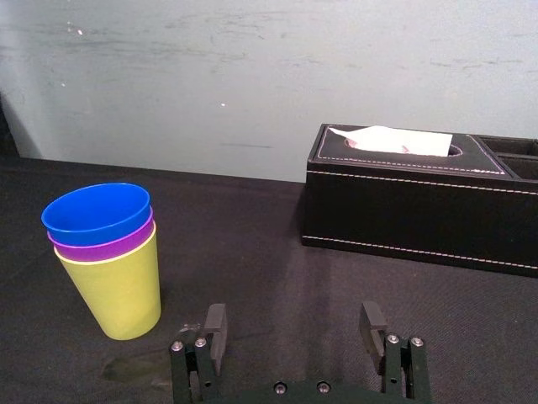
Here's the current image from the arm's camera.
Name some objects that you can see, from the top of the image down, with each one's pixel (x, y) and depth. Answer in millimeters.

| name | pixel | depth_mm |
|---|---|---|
| white tissue | [377, 138] | 337 |
| black leather tissue box | [475, 206] | 284 |
| blue cup | [98, 214] | 237 |
| purple cup | [122, 246] | 200 |
| yellow cup | [122, 292] | 216 |

